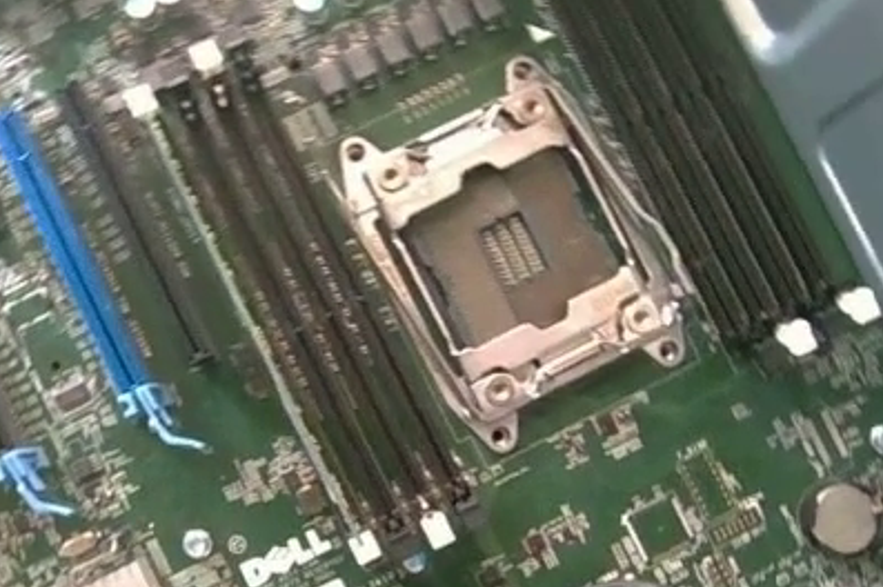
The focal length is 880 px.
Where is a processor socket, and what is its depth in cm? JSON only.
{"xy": [521, 259], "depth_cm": 25.8}
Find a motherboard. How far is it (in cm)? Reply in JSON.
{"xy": [303, 281], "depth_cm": 25.5}
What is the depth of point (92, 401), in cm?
25.6
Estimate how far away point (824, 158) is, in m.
0.254
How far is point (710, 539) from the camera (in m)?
0.258
